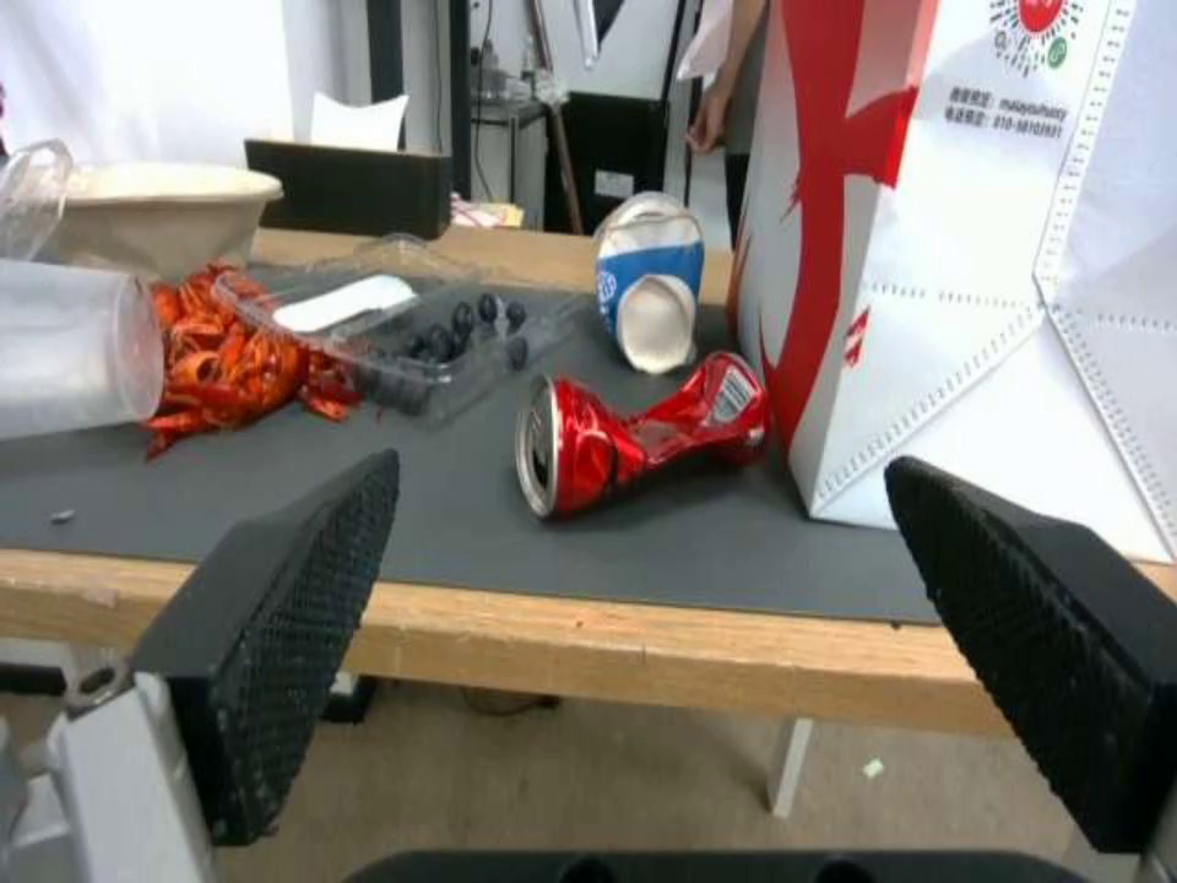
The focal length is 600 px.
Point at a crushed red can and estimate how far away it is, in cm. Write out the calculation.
Position in the image: (639, 431)
Edges: (516, 459), (758, 379)
Span in the image = sqrt((758 - 516)^2 + (459 - 379)^2) = 255 px
Physical span: about 14.0 cm
Depth = focal length * physical span / span in the image = 600 * 14.0 / 255 = 32.9 cm
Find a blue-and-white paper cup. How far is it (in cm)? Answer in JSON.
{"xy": [650, 294], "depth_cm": 45.3}
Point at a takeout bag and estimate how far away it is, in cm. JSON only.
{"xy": [970, 247], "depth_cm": 26.1}
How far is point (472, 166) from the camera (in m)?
1.554
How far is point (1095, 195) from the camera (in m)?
0.249
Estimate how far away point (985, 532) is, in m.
0.091
